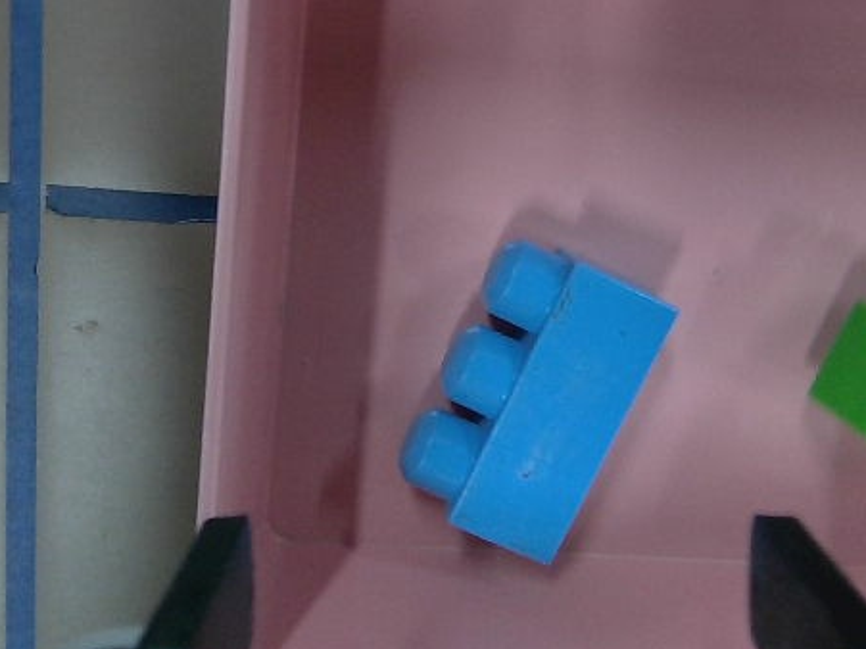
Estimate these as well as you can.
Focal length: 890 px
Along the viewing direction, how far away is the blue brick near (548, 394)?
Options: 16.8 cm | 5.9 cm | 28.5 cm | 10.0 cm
28.5 cm

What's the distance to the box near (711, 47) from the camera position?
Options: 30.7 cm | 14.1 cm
30.7 cm

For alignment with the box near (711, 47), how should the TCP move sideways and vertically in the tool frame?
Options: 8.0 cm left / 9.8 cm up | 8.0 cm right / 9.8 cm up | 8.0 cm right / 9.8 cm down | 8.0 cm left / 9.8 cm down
8.0 cm right / 9.8 cm up

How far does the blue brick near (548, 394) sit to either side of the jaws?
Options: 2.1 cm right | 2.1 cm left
2.1 cm right

